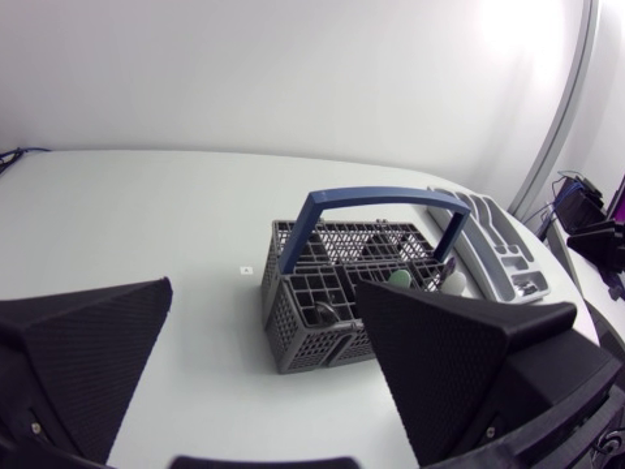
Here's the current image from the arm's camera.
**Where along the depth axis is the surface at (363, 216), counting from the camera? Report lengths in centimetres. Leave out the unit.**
62.5

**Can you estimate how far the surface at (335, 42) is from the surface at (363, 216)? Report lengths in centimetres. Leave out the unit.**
40.6

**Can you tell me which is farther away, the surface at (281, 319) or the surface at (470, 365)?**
surface at (281, 319)

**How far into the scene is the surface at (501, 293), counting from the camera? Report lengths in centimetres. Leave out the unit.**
54.5

